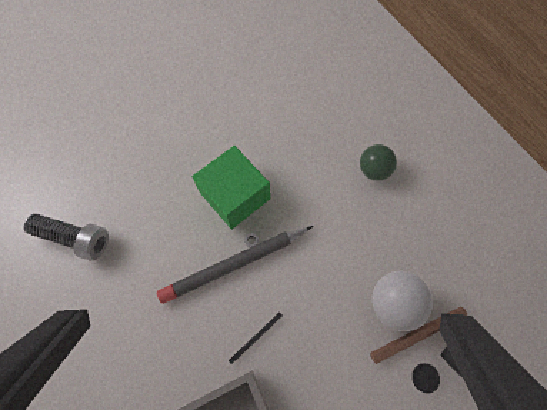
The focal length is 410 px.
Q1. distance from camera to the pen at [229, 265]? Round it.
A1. ~29 centimetres

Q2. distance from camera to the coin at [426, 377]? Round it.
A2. ~27 centimetres

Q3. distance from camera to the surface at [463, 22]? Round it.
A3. ~128 centimetres

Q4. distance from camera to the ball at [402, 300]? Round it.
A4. ~25 centimetres

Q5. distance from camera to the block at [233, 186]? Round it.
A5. ~29 centimetres

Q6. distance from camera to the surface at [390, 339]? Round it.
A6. ~28 centimetres

